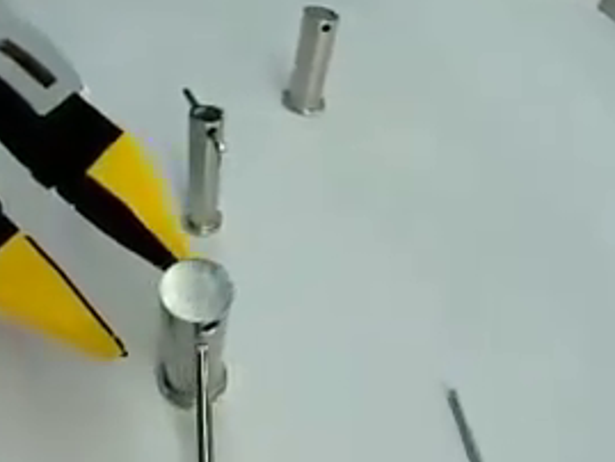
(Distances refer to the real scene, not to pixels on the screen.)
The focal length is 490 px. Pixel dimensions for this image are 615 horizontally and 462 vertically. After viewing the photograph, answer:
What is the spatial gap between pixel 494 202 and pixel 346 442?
0.578 feet

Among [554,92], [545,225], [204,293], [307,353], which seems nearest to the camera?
[204,293]

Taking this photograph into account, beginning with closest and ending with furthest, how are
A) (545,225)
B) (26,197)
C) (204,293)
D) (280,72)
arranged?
(204,293), (26,197), (545,225), (280,72)

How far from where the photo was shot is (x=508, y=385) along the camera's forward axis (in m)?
0.20

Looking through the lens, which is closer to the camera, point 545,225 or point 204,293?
point 204,293

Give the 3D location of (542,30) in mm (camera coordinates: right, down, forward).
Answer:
(318, -261, 539)

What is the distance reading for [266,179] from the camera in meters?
0.25

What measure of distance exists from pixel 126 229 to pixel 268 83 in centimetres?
19.2

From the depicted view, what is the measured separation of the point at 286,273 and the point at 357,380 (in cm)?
5.7

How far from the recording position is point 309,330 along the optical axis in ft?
0.65

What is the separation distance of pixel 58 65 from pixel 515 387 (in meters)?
0.23

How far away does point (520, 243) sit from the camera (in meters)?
0.26

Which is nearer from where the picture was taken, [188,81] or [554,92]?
[188,81]

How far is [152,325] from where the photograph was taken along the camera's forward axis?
0.18m

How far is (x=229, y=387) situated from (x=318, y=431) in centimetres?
3.8

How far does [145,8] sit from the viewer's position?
358 millimetres

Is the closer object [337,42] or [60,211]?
[60,211]

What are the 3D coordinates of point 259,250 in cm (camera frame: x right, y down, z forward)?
(-2.1, 0.9, 21.8)

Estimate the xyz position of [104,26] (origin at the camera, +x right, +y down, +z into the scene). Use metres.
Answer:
(-0.146, -0.164, 0.330)

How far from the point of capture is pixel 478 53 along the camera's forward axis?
0.42 meters

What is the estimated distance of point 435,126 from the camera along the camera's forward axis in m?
0.32

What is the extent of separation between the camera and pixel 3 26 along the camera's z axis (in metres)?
0.13

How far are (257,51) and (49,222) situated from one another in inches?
7.84
